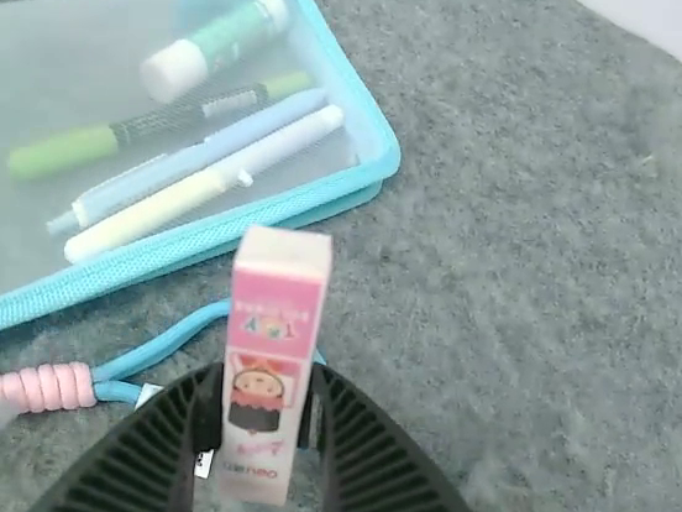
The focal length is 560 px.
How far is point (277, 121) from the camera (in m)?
0.263
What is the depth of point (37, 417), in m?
0.181
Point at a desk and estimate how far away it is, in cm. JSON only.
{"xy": [535, 236], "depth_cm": 27.7}
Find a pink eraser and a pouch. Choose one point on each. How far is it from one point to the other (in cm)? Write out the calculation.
Pink eraser: pixel (278, 299), depth ≈ 10.3 cm
Pouch: pixel (40, 100), depth ≈ 23.1 cm
Offset across the image ≈ 13.0 cm
Depth offset = 23.1 - 10.3 = 12.8 cm
Distance = sqrt(offset across the image^2 + depth offset^2) = sqrt(13.0^2 + 12.8^2) = 18.2 cm
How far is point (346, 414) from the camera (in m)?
0.109
